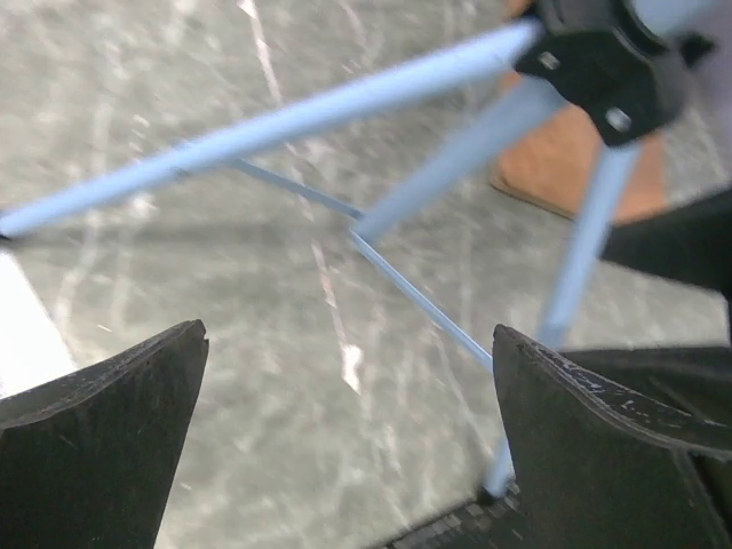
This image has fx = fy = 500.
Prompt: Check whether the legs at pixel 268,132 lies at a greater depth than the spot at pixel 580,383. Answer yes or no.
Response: Yes

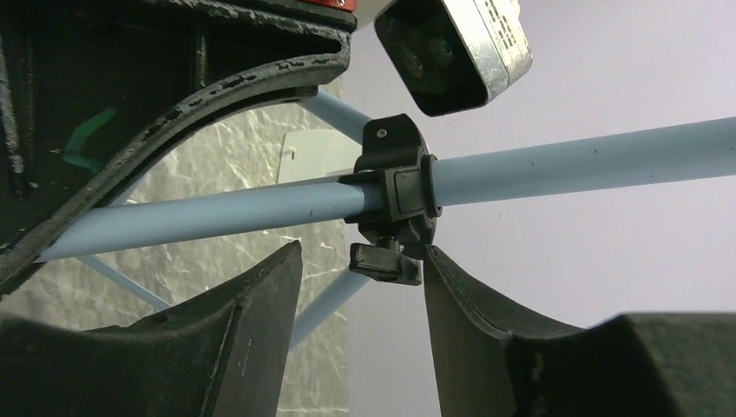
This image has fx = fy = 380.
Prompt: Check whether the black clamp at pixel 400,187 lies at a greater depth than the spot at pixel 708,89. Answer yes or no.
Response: No

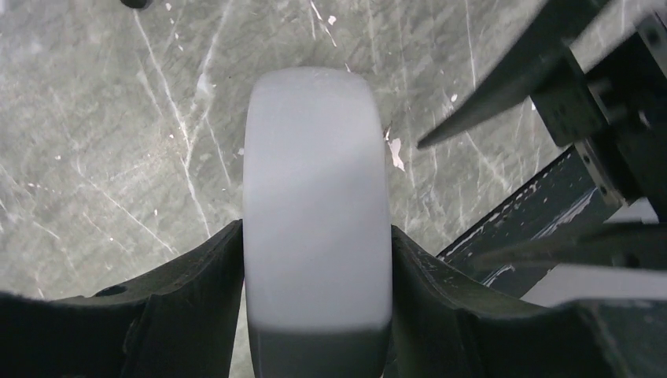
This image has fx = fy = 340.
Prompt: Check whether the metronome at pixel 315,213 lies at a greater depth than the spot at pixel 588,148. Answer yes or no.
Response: No

